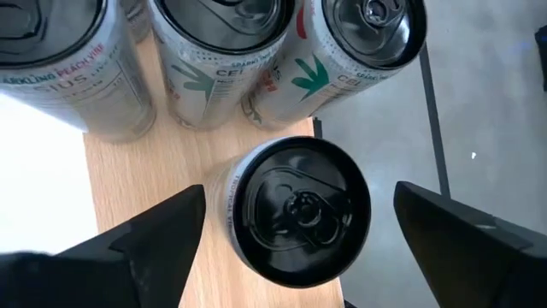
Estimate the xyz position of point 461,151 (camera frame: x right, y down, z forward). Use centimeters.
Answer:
(119.7, -1.3, 173.0)

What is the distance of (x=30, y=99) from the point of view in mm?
102

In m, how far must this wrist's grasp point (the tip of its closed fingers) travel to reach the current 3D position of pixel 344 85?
0.063

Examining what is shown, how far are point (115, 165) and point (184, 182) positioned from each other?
5.4cm

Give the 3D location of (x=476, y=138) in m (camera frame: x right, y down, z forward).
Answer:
(1.325, -0.097, 1.777)

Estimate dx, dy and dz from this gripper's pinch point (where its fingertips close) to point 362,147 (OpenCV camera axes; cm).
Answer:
(48.3, -4.9, 140.4)

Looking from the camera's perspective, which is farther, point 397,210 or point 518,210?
point 518,210

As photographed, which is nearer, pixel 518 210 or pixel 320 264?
pixel 320 264

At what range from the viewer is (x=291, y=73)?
0.153m

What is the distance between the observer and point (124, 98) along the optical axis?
0.139 meters

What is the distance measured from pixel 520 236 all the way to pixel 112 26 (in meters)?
0.134

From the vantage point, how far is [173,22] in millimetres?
97

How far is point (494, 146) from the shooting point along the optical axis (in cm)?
182.2

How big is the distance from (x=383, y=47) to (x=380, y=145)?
5.036ft

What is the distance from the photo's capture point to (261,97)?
0.208 meters

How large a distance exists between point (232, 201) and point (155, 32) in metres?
0.074

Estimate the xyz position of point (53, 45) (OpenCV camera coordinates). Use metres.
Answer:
(-0.068, -0.033, 0.085)

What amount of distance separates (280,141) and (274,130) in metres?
0.154

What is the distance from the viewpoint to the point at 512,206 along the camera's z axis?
1.825 meters

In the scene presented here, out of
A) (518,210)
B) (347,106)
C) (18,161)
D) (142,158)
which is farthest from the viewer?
(518,210)

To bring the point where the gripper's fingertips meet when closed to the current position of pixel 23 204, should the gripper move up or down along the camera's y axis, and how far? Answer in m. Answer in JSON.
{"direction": "down", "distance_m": 0.042}

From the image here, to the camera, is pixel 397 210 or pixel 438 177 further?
pixel 438 177

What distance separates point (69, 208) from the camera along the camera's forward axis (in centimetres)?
33.2

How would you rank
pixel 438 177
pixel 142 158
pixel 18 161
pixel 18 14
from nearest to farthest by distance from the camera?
pixel 18 14, pixel 142 158, pixel 18 161, pixel 438 177

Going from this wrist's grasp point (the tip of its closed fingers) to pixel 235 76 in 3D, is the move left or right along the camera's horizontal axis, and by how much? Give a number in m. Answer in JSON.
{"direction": "left", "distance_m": 0.027}

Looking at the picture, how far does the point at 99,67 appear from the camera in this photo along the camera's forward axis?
0.328 ft

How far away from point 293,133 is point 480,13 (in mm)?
2356
